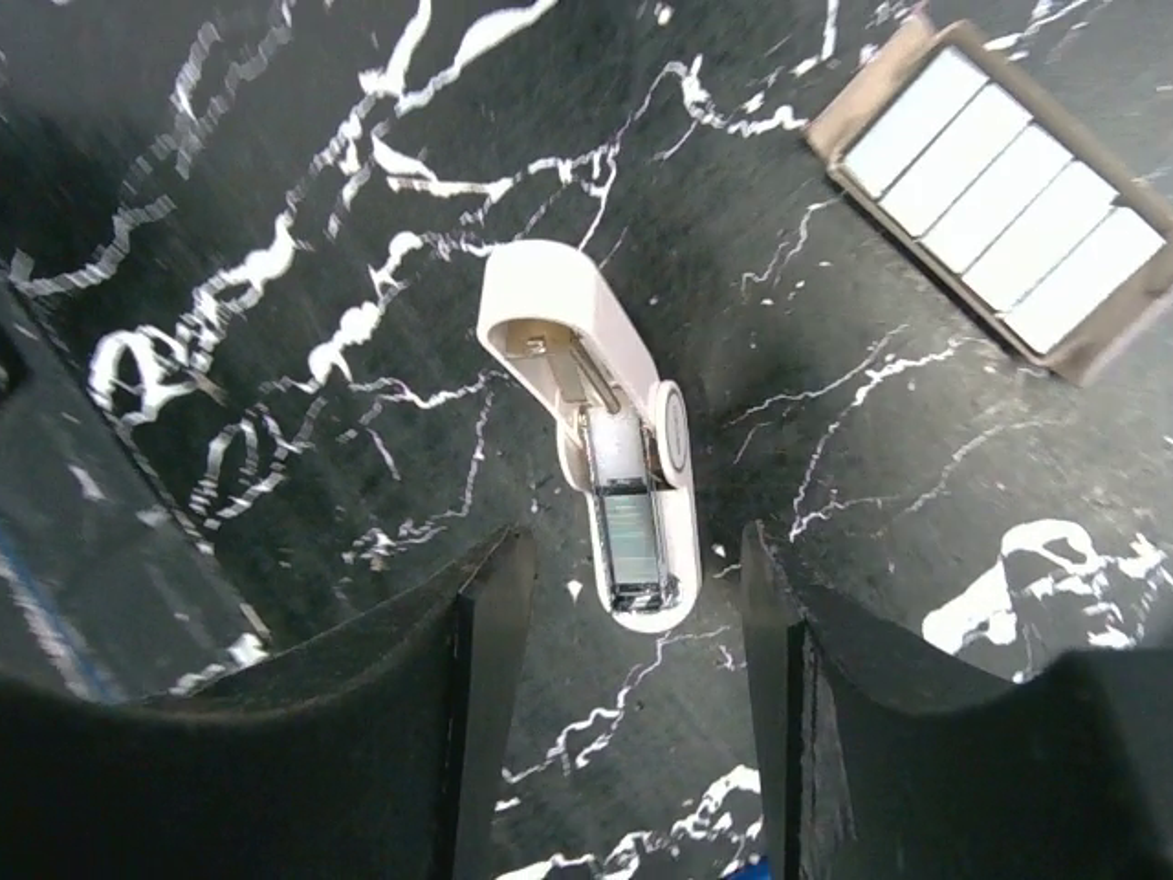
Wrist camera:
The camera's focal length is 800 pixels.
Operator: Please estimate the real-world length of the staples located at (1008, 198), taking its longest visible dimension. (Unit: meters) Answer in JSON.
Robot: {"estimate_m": 0.09}
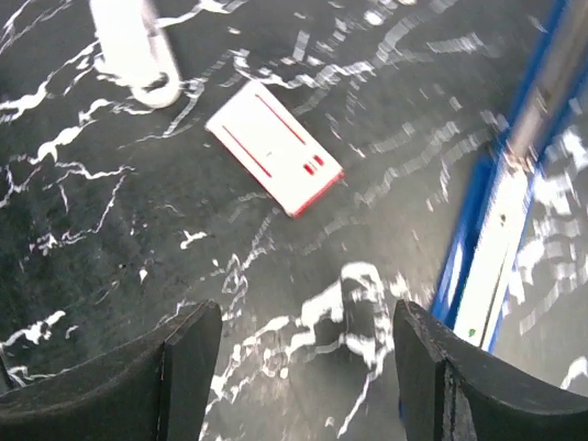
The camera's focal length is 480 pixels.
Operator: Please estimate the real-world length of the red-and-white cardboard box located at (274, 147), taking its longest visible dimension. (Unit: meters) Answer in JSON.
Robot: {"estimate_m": 0.07}
